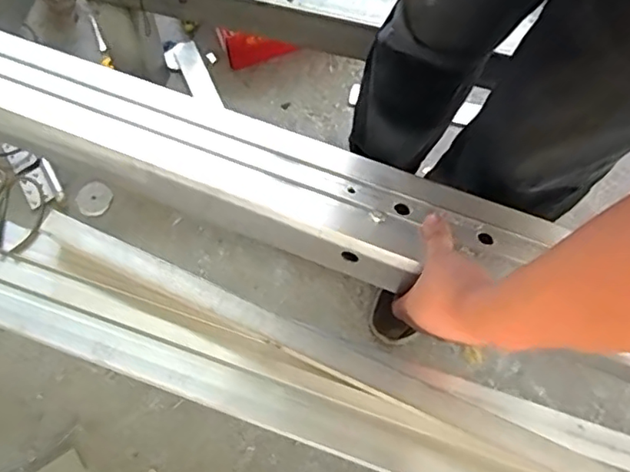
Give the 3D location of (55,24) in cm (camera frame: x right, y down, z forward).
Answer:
(-59.2, -48.1, 126.0)

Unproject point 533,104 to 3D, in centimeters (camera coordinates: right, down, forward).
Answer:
(19.1, -11.5, 53.3)

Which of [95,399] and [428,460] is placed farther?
[95,399]

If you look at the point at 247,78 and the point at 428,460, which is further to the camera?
the point at 247,78

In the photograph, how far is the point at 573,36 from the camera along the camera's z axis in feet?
1.62

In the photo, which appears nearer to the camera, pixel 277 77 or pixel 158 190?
pixel 158 190

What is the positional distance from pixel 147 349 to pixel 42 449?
0.59m

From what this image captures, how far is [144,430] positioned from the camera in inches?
37.65

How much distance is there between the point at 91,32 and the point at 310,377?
1.11 m

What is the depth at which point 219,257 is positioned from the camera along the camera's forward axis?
1.06m

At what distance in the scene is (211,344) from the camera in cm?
52.8

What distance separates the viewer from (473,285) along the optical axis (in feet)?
1.52

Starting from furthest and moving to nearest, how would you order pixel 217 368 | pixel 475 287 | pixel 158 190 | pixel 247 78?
pixel 247 78
pixel 158 190
pixel 217 368
pixel 475 287

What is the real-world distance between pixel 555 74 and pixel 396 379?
0.30 metres

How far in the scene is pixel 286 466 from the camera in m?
0.94

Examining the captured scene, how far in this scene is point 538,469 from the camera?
0.48 meters

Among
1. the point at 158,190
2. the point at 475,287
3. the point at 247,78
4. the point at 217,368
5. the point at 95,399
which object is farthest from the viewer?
the point at 247,78

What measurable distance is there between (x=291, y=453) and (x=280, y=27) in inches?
28.15

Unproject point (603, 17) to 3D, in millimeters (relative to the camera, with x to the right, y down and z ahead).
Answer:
(217, -165, 468)

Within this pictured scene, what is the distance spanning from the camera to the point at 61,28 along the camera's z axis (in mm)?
1271

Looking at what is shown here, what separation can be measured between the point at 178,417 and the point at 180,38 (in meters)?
0.81

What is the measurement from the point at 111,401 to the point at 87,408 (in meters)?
0.04

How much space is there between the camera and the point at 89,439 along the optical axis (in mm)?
944
